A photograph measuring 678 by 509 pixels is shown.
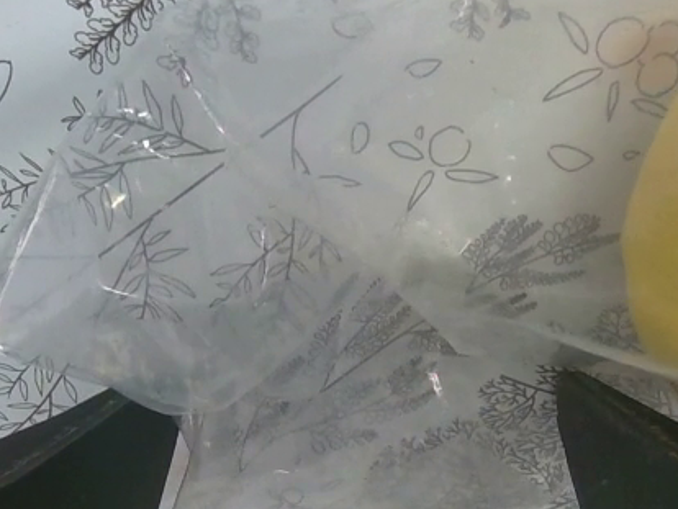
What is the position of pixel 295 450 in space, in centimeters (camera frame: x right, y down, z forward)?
(-1.1, 4.9, 15.8)

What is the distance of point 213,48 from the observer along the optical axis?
0.124m

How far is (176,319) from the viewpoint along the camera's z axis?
14.6 centimetres

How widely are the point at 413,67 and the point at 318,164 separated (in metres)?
0.026

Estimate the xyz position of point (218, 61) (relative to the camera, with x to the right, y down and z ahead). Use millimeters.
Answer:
(-22, -36, 124)

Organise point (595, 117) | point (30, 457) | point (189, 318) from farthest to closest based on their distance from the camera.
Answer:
point (189, 318) > point (595, 117) > point (30, 457)

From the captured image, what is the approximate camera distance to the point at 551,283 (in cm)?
13.7

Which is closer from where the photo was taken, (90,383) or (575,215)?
(575,215)

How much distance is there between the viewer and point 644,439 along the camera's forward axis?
0.098m

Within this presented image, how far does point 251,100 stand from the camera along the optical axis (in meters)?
0.127

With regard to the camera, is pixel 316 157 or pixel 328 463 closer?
pixel 316 157

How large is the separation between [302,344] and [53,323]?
5.7 centimetres

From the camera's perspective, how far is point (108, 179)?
134 millimetres

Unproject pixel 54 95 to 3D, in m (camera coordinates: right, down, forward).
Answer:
(-0.054, -0.030, 0.128)

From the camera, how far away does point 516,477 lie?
158mm

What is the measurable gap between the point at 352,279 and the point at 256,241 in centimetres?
2.2

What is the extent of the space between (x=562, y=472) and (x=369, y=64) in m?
0.109

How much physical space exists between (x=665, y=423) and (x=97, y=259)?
11.7 cm

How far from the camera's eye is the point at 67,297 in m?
0.145

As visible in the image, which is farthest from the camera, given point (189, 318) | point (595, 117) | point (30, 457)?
point (189, 318)

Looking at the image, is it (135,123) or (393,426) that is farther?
(393,426)

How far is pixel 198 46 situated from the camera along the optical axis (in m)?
0.124

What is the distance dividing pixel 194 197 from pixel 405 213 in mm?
43
